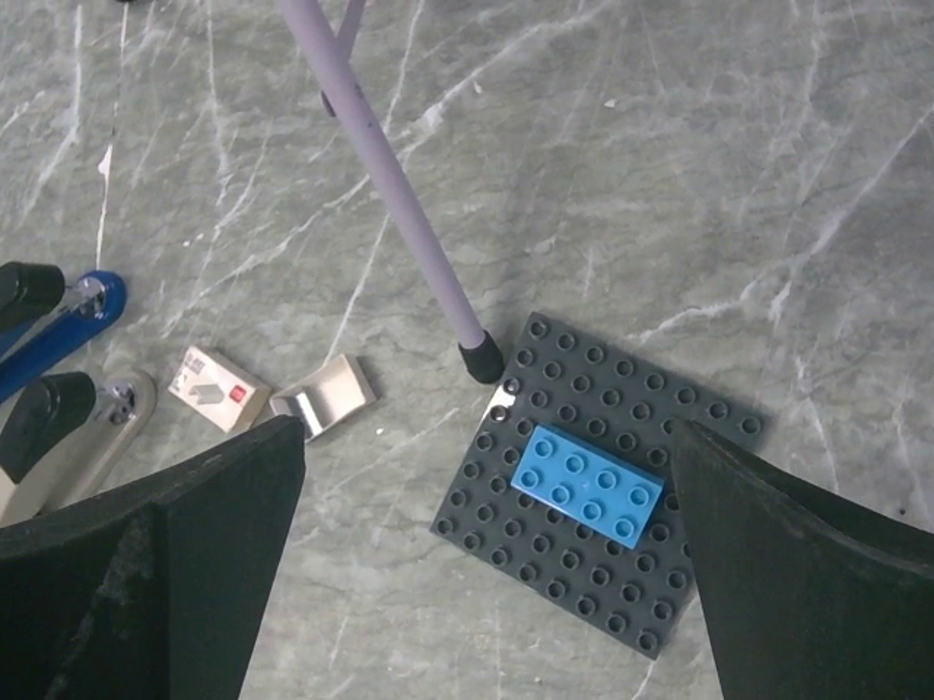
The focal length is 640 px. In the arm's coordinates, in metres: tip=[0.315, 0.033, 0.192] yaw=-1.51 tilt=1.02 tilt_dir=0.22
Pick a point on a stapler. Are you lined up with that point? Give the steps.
Stapler: at (22, 306)
Going straight down, the gripper lands at: (587, 427)
Error right in the picture ≈ -0.314 m
Error up in the picture ≈ 0.069 m
Picture right, in the arm's axes = (cos(yaw), sin(yaw)) = (cos(-1.51), sin(-1.51)) = (0.061, -0.998)
Picture up, in the arm's axes = (-sin(yaw), cos(yaw)) = (0.998, 0.061)
Move = error right × picture right + error up × picture up = -0.314 × (0.061, -0.998) + 0.069 × (0.998, 0.061) = (0.050, 0.318) m
New position = tip + move = (0.315, 0.033) + (0.050, 0.318) = (0.365, 0.351) m
Distance to move = √(0.050² + 0.318²) = 0.322 m
Lined up (within 0.02 m)? 0.322 ≥ 0.02, so no
